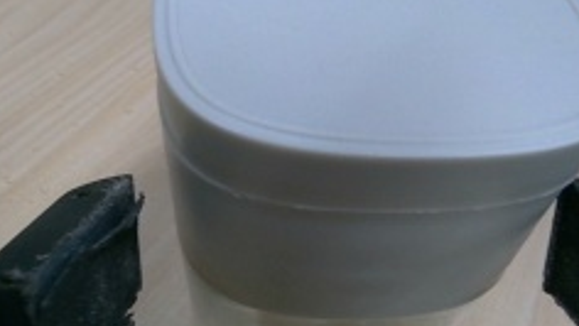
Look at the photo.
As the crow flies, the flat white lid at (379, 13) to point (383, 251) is 4.2 centimetres.
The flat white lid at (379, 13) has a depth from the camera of 9.5 centimetres.
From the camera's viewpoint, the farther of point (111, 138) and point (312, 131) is point (111, 138).
